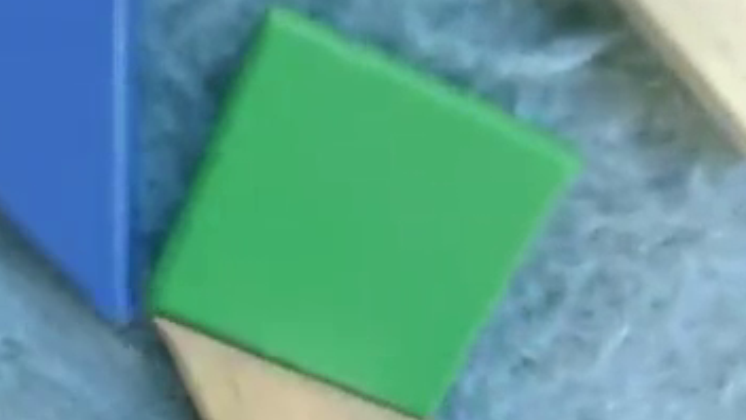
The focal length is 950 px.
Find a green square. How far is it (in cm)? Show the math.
Pixel: (365, 208)
Endpoints: (206, 154), (500, 292)
Apparent size = √((500 − 206)² + (292 − 154)²) = 325 px
Physical size ≈ 3.4 cm
Distance from the camera = focal length × physical size ÷ apparent size = 950 × 3.4 ÷ 325 = 9.9 cm
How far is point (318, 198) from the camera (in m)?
0.10
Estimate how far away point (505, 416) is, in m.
0.12
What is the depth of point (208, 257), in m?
0.10
